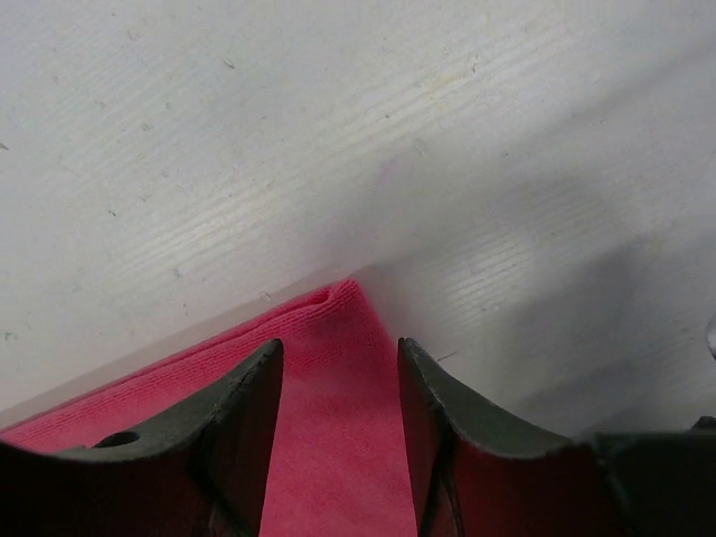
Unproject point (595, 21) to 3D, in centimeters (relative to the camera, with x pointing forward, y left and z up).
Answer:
(15.3, -8.2, 8.9)

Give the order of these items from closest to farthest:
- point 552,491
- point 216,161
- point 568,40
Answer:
1. point 552,491
2. point 568,40
3. point 216,161

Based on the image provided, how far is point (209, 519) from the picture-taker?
0.071 m

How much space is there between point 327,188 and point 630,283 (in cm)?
12.8

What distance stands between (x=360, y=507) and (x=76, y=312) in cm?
16.0

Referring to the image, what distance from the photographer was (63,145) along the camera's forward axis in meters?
0.183

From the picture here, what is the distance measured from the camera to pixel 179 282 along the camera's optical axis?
0.633 feet

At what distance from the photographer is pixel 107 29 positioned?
0.556ft

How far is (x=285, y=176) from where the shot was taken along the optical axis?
17.7 cm

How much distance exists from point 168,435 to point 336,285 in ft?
0.376

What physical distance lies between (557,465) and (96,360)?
225 mm

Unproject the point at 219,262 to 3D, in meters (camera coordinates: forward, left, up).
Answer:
(0.189, 0.063, 0.004)

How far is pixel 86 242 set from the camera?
0.632 feet

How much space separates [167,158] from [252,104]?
1.69 inches

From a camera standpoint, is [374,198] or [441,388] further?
[374,198]

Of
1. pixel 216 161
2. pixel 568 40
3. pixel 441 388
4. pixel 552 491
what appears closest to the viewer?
pixel 552 491

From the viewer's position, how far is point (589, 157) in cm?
16.4

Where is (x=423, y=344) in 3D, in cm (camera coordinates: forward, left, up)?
(18.9, -2.5, -3.1)

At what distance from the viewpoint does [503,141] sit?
16.6 centimetres

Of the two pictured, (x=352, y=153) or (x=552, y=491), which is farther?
(x=352, y=153)

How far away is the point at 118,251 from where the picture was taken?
0.631 ft

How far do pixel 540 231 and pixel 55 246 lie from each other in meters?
0.211

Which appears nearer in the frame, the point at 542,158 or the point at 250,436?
the point at 250,436
